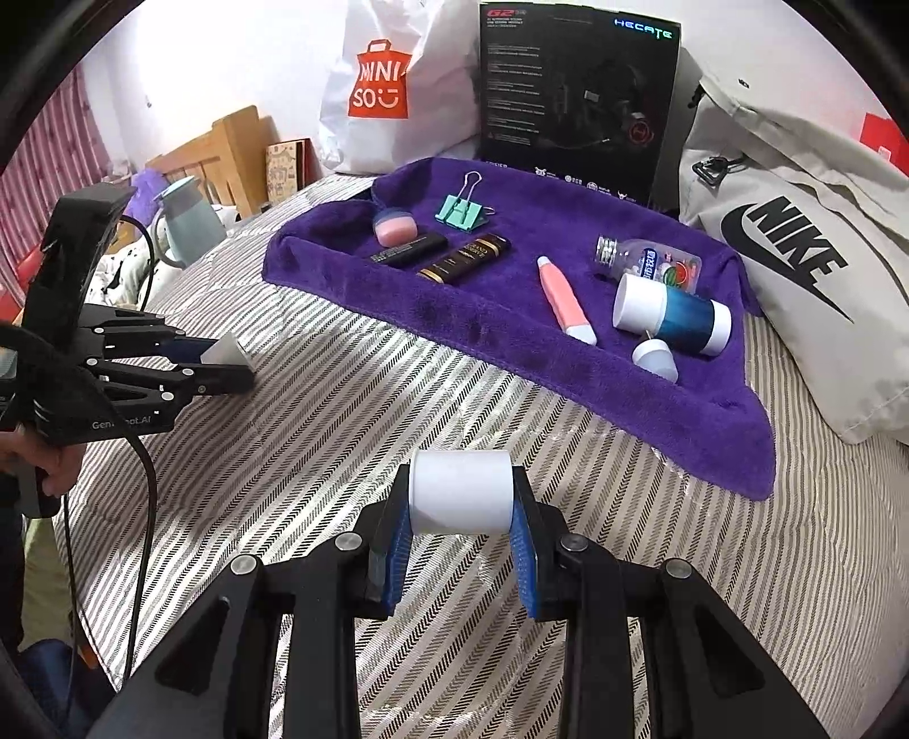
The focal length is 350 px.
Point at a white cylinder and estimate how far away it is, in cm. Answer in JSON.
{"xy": [459, 491], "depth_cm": 10.1}
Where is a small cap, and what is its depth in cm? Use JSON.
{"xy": [639, 308], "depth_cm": 18.2}
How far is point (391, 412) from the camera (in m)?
0.182
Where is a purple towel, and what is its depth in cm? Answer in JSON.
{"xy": [708, 422], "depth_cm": 13.1}
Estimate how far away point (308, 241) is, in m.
0.225
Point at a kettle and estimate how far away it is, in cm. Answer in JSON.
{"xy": [194, 224], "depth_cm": 47.1}
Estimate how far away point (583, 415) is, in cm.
17.6
